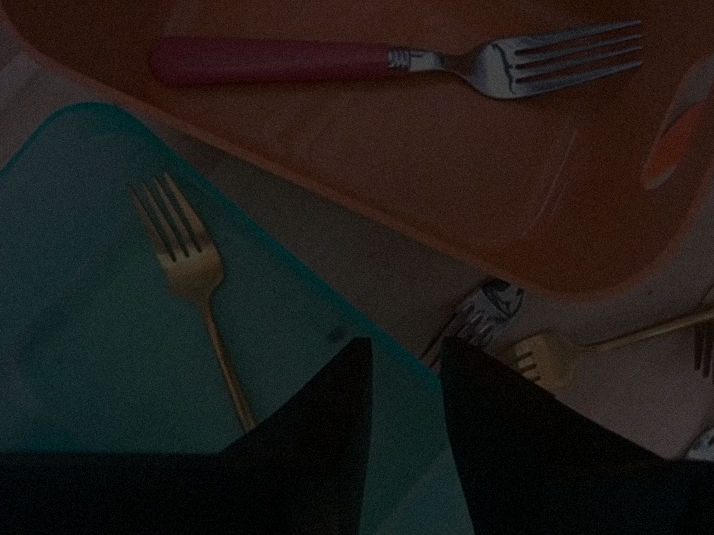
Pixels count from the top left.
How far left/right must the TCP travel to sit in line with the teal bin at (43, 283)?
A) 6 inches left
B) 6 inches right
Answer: A) 6 inches left
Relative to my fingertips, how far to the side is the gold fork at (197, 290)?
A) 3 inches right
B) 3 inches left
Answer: B) 3 inches left
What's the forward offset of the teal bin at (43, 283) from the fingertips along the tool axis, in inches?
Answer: 4 inches
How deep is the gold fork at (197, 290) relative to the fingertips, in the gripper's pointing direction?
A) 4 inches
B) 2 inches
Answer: A) 4 inches
